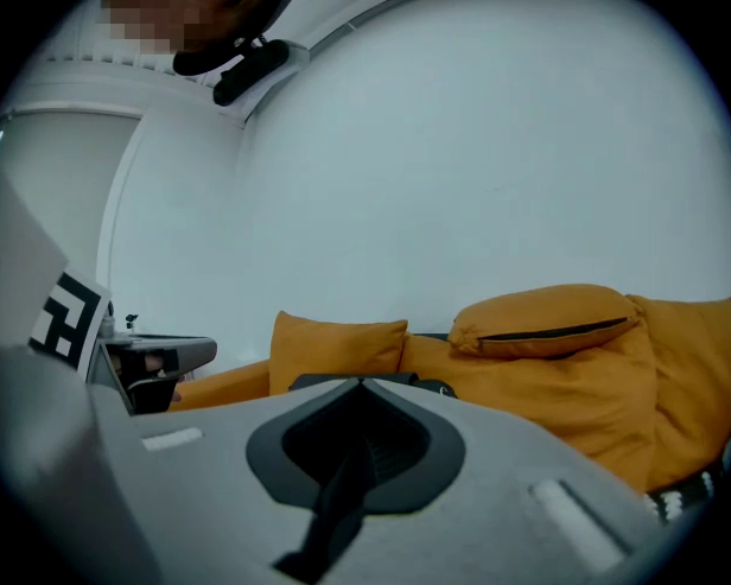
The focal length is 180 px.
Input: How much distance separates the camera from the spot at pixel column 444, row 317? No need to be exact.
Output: 46 cm
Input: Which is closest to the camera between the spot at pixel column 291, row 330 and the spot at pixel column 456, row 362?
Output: The spot at pixel column 456, row 362
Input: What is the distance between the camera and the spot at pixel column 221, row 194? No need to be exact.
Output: 113 cm
